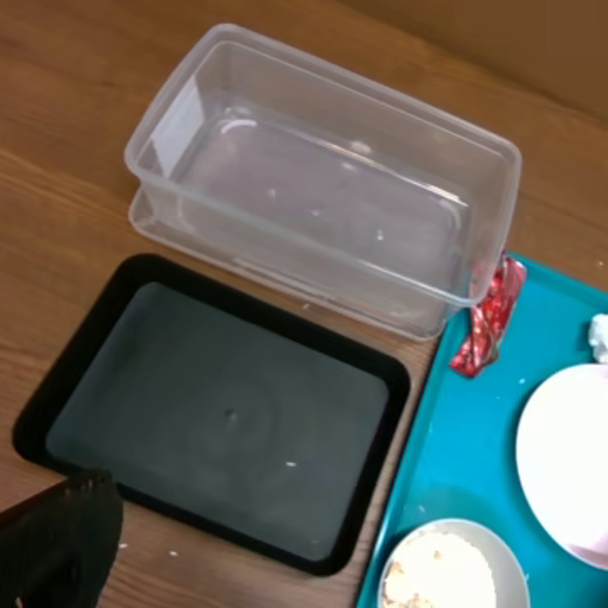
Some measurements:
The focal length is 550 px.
Distance the end effector must still advance to draw even with the bowl seen at [509, 576]?
[A] 486 millimeters
[B] 228 millimeters
[C] 1035 millimeters
=> B
which way to nudge the arm for the bowl seen at [509, 576], left or right
[A] left
[B] right
=> B
